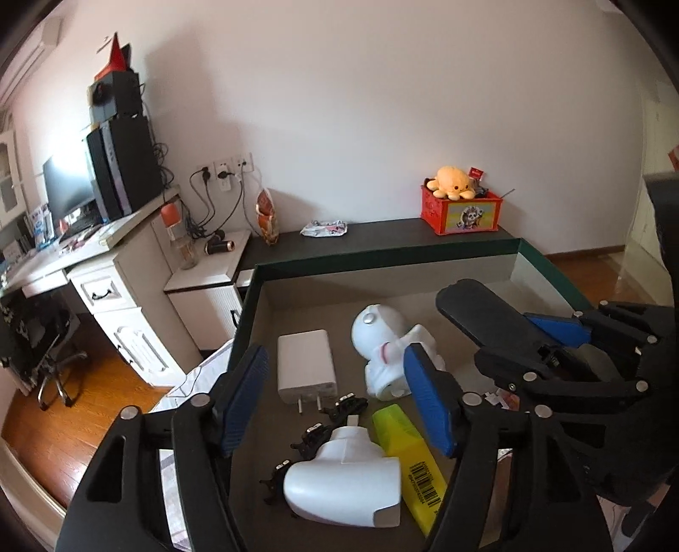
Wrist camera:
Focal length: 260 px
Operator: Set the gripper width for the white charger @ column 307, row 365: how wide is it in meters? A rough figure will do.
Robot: approx. 0.04 metres
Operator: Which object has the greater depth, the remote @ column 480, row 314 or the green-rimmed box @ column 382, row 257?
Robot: the green-rimmed box
